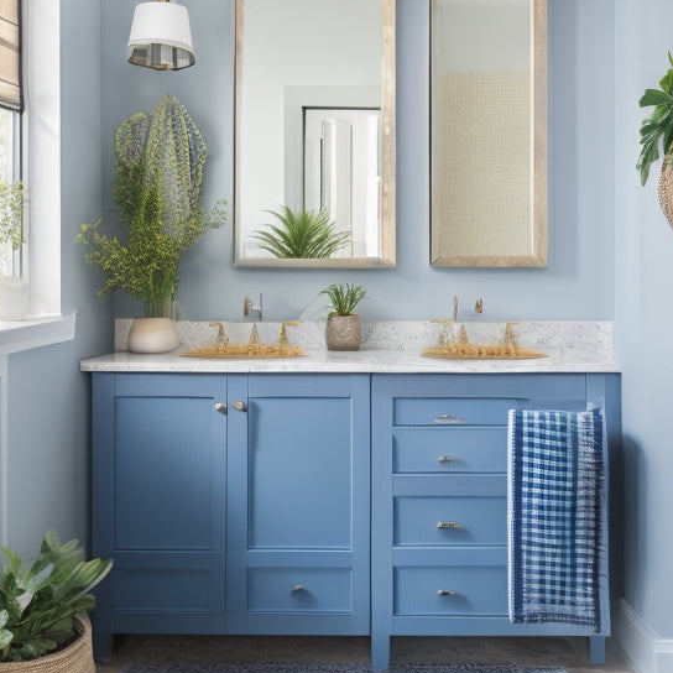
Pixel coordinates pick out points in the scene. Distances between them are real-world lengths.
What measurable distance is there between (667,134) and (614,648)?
1.59 meters

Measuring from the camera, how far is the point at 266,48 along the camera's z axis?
10.4 feet

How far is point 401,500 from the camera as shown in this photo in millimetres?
2724

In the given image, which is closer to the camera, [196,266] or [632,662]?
[632,662]

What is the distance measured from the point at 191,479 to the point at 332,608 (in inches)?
22.7

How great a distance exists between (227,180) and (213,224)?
0.17m

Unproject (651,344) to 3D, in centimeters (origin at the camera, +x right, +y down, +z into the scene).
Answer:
(91, 2, 262)

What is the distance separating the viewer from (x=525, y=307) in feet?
10.5

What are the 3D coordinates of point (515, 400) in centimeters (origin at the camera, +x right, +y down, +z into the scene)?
(54, 19, 272)

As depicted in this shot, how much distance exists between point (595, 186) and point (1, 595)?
2.28 meters

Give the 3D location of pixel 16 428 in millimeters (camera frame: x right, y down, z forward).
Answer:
(-852, 246, 2438)

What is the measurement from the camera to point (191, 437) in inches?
108

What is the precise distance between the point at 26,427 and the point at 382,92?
1.63 meters

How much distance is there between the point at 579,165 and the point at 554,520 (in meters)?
1.26

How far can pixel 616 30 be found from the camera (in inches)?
121

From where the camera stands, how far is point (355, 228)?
3.19m

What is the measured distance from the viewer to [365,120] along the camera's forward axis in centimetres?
317

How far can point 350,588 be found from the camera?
2735 millimetres

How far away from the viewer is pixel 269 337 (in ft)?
10.5
